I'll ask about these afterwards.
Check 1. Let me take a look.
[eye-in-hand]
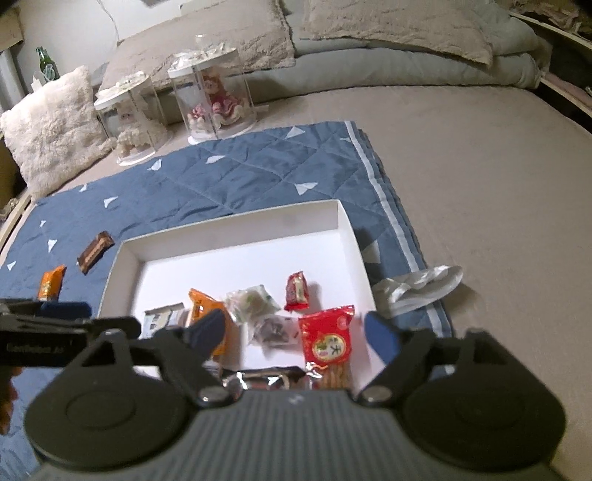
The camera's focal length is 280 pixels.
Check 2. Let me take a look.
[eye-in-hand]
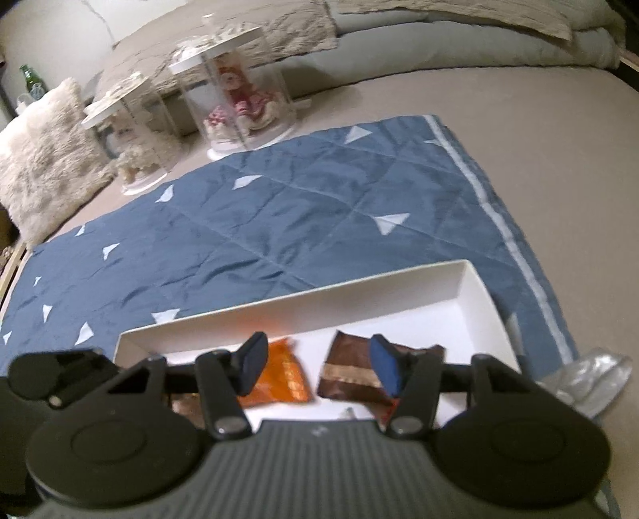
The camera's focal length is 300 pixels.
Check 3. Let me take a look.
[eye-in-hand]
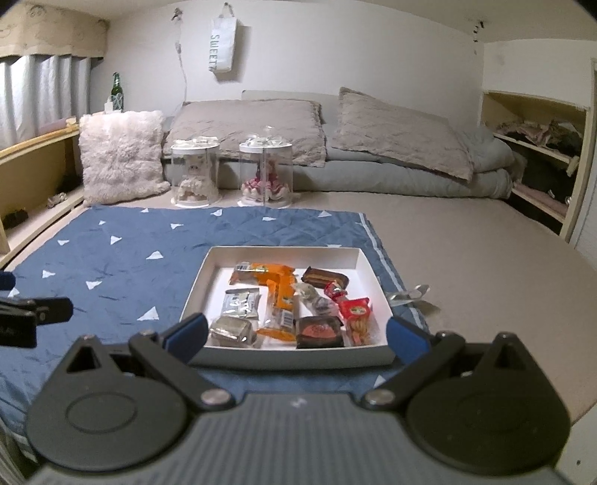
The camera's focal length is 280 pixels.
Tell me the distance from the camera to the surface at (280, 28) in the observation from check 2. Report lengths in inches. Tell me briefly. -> 20.4 inches.
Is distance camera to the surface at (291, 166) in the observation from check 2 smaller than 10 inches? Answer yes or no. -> No
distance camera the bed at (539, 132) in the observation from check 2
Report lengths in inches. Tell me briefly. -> About 14.1 inches from the camera.
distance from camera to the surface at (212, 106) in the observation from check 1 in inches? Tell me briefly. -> Approximately 23.1 inches.
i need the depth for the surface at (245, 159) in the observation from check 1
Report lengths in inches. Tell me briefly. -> Estimated at 20.2 inches.
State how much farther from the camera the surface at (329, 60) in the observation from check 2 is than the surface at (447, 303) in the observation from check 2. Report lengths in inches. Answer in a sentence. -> It's 13.3 inches deeper.
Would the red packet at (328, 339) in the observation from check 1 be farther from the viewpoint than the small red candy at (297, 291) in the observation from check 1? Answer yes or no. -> No
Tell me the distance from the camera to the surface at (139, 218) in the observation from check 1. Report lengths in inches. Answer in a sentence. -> I'd estimate 18.0 inches.
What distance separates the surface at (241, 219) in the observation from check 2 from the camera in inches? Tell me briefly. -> About 14.2 inches.
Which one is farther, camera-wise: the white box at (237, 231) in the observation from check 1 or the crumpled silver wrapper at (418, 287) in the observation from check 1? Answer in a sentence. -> The white box is further away.
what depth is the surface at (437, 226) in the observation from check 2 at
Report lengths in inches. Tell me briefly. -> Around 11.3 inches.
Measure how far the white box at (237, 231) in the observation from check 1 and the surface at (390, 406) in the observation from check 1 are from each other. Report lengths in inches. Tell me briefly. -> 13.1 inches
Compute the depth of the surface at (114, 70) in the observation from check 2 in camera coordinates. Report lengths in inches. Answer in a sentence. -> It's roughly 21.4 inches from the lens.
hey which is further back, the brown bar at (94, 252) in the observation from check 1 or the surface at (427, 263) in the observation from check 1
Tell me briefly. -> the brown bar at (94, 252) in the observation from check 1
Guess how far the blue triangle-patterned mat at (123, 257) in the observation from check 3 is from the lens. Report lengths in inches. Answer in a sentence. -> The depth is 23.4 inches.
